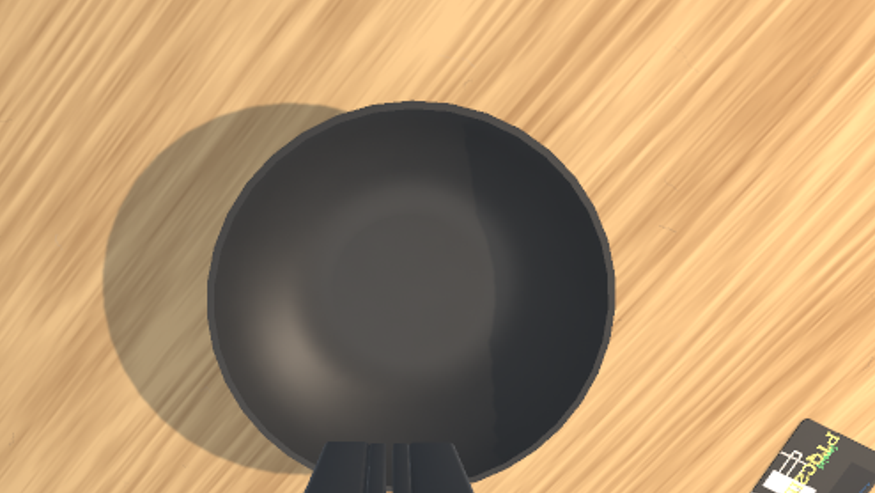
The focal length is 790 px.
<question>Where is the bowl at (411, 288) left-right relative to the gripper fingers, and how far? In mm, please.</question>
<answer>10mm to the right</answer>
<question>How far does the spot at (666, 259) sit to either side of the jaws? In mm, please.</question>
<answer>126mm to the right</answer>
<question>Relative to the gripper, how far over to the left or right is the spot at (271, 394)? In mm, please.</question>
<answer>52mm to the left</answer>
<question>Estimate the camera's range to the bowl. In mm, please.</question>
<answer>356mm</answer>
